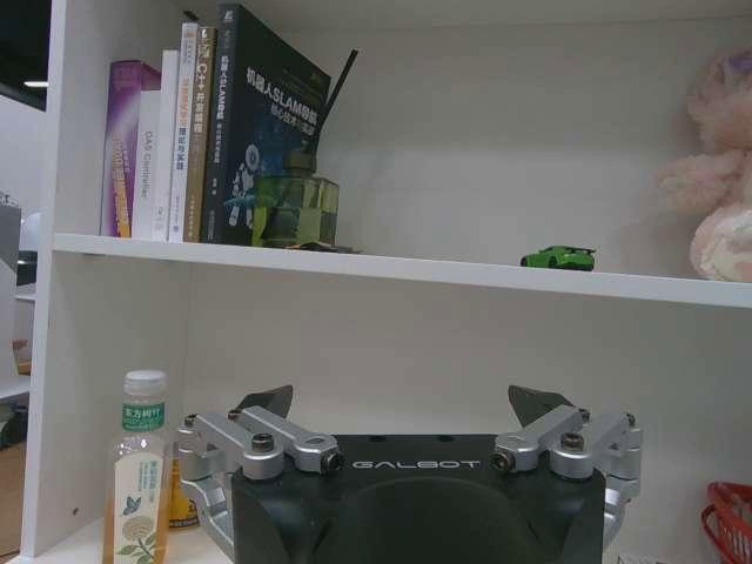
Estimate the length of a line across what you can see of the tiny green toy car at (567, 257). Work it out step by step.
True size ≈ 6.4 cm
Opposite edges: (526, 255), (595, 259)
Size in the image = sqrt((595 - 526)^2 + (259 - 255)^2) = 69 px
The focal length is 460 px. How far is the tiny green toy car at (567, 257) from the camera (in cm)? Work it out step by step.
Depth = focal length * true size / size in the image = 460 * 6.4 / 69 = 42.7 cm
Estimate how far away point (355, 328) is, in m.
0.639
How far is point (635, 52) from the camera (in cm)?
55.6
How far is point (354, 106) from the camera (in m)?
0.638
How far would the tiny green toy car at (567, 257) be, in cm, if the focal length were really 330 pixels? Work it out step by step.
Depth = focal length * true size / size in the image = 330 * 6.4 / 69 = 30.6 cm
